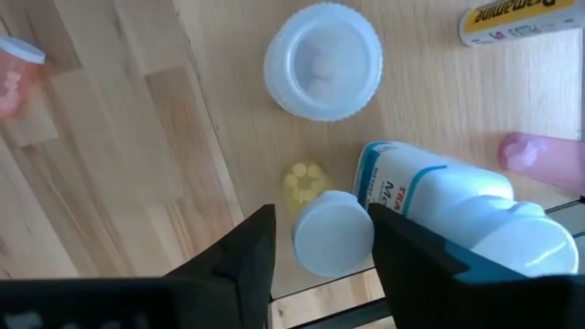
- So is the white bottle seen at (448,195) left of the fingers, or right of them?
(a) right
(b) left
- a
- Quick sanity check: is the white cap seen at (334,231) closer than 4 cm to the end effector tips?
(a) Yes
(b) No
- a
